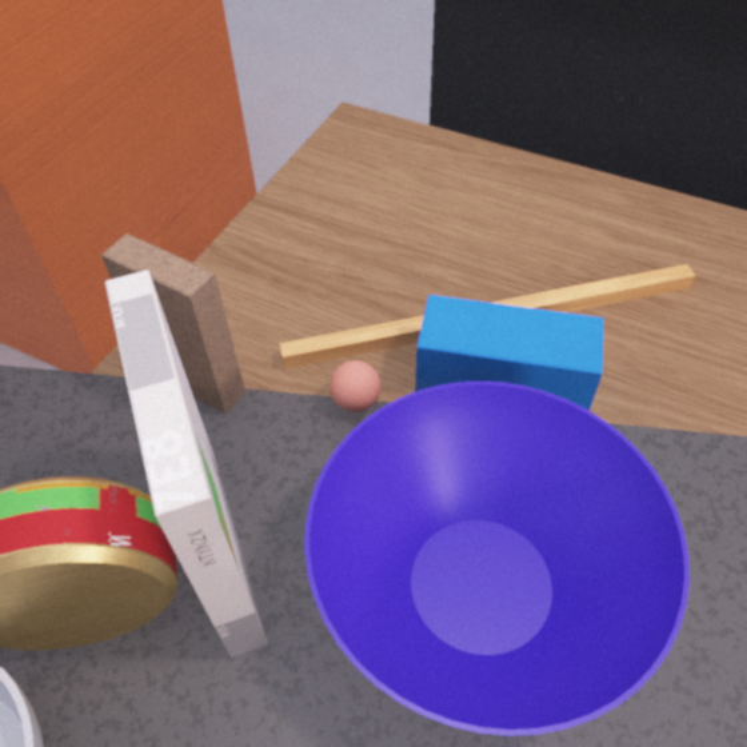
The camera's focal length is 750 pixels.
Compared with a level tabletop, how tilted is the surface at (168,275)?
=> 1°
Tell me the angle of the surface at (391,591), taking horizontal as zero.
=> 47°
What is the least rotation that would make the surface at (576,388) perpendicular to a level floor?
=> 0°
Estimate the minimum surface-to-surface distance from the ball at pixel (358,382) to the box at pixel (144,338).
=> 65 millimetres
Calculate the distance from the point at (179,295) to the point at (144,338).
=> 75 millimetres
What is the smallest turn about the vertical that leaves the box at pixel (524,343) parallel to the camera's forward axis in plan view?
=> 77°
